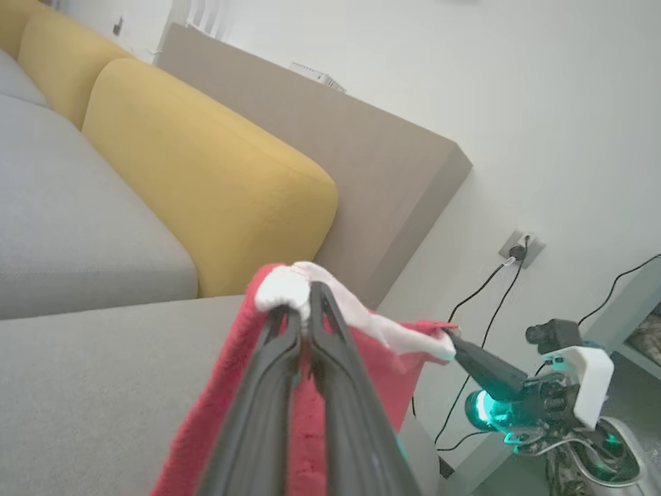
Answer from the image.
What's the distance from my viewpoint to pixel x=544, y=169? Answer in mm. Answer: About 1038 mm.
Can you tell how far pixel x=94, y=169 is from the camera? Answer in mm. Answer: About 959 mm.
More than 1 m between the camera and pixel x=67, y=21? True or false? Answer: True.
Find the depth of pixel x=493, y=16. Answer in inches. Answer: About 44.1 in.
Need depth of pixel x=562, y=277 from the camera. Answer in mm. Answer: About 985 mm.
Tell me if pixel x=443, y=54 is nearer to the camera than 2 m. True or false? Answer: True.
